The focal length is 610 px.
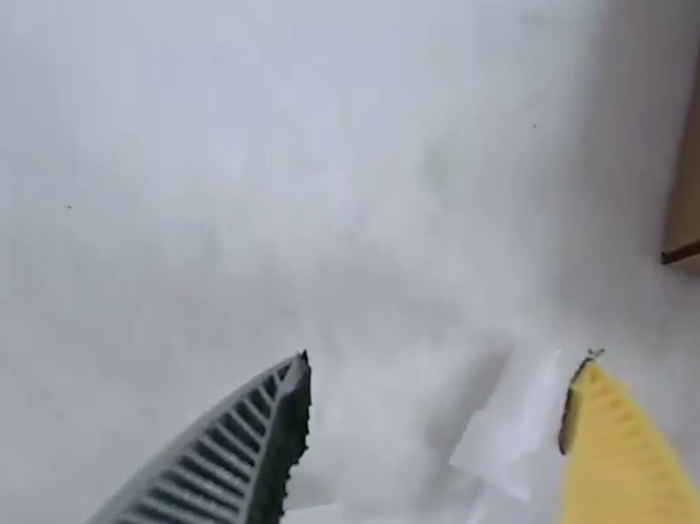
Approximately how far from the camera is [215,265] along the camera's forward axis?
0.645 feet

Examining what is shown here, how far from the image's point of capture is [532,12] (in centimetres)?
21.2

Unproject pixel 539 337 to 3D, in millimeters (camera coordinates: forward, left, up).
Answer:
(187, -59, -24)

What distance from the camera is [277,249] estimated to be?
19.8 centimetres

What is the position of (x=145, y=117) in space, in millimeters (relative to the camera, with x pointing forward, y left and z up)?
(209, 69, 49)

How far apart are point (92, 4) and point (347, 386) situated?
0.163 meters

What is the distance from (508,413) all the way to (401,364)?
0.115 ft

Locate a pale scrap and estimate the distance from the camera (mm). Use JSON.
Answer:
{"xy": [511, 421], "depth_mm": 180}

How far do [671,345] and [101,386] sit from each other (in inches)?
6.84

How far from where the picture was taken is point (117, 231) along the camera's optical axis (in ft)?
0.656

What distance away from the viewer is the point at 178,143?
0.678 feet

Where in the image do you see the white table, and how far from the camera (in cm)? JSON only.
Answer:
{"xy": [196, 118], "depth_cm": 20.9}

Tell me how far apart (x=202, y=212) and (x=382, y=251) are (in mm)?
61

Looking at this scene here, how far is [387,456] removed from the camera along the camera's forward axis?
177 mm

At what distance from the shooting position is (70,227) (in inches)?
7.89

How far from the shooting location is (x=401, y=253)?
0.642 ft
